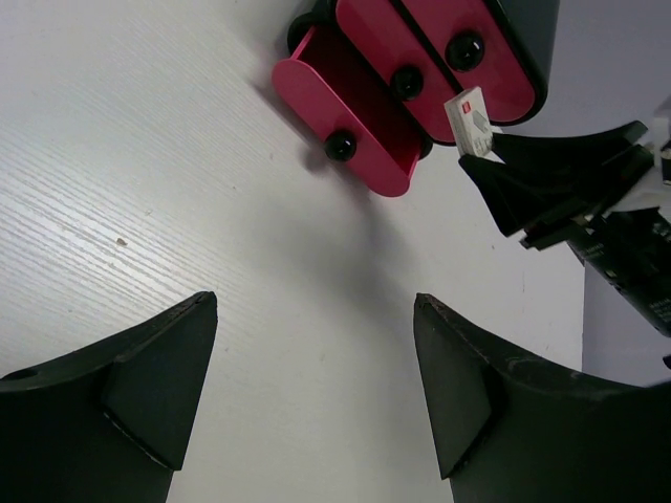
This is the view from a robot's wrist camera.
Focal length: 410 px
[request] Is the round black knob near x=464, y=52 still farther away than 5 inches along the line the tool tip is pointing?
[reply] yep
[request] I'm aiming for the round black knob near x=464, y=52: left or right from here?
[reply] right
